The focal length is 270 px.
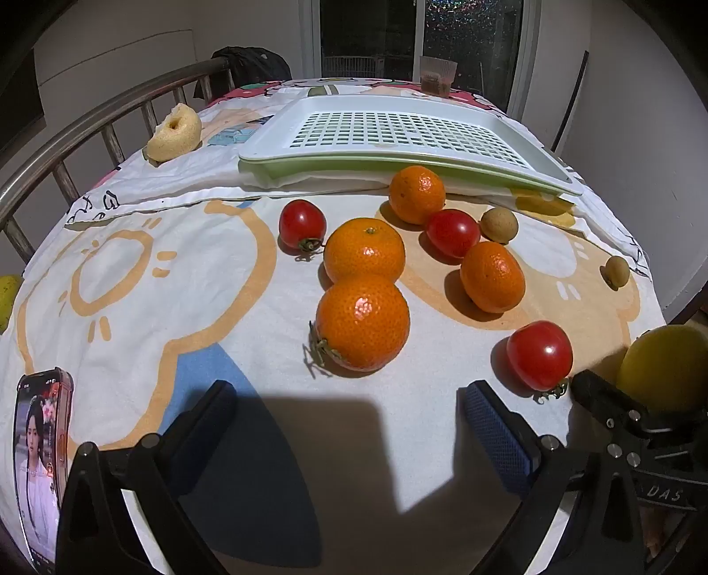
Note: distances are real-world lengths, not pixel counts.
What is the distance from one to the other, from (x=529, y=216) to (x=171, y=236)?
0.983 ft

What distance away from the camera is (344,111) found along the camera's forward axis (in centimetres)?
32.6

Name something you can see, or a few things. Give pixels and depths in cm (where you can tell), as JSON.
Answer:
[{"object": "printed white-and-orange cloth", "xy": [133, 274], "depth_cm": 14.7}, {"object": "plastic cup", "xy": [438, 75]}, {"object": "white perforated plastic tray", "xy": [398, 128], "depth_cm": 27.4}]

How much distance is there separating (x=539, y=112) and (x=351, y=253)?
2252 millimetres

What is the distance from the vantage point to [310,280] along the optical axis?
14.9 centimetres

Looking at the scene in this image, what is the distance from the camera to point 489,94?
1.365 meters

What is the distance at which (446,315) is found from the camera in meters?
0.136

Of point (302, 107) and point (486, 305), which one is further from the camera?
point (302, 107)

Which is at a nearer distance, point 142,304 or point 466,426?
point 466,426

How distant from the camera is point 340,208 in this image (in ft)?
0.625

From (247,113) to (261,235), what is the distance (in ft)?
1.124

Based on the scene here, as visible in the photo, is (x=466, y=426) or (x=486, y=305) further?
(x=486, y=305)

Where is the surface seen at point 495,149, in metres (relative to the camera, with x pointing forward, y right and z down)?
(0.255, 0.177, -0.188)

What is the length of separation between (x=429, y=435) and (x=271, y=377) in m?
0.073

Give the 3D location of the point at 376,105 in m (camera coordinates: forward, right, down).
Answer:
(0.320, 0.039, -0.292)

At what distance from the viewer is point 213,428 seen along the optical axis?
8.5 cm

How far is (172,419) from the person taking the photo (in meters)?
0.099

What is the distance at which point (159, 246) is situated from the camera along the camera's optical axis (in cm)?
16.7
